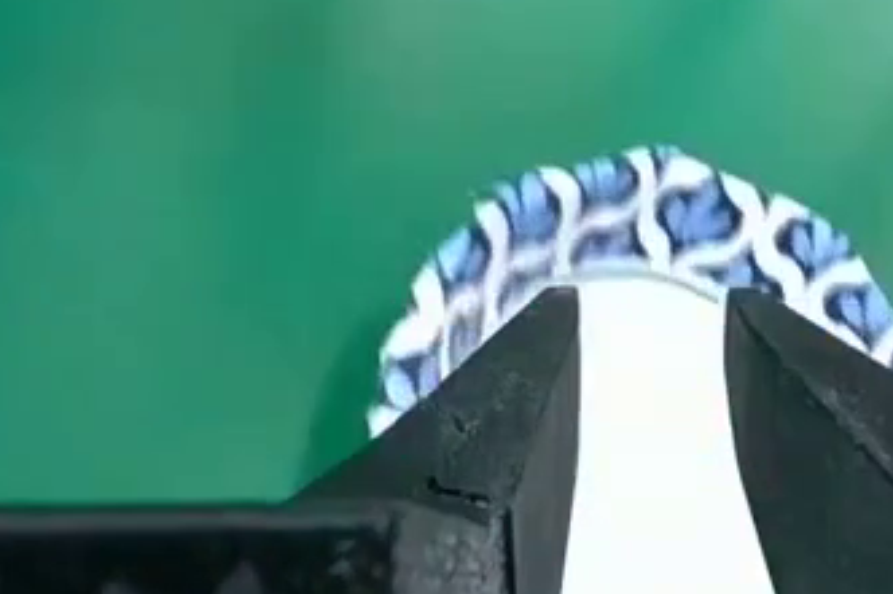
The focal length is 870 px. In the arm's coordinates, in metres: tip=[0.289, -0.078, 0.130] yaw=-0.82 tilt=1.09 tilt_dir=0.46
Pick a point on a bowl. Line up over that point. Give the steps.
Bowl: at (633, 229)
Going straight down, the gripper lands at: (346, 565)
Gap right in the picture ≈ 0.062 m
Gap up in the picture ≈ 0.094 m
Picture right, in the arm's axes = (cos(yaw), sin(yaw)) = (cos(-0.82), sin(-0.82)) = (0.682, -0.731)
Picture up, in the arm's axes = (-sin(yaw), cos(yaw)) = (0.731, 0.682)
Move = gap right × picture right + gap up × picture up = 0.062 × (0.682, -0.731) + 0.094 × (0.731, 0.682) = (0.111, 0.019) m
Target = tip + move = (0.289, -0.078) + (0.111, 0.019) = (0.400, -0.059) m
Length of the move = √(0.111² + 0.019²) = 0.113 m
Already lined up (within 0.02 m)? 0.113 ≥ 0.02, so no
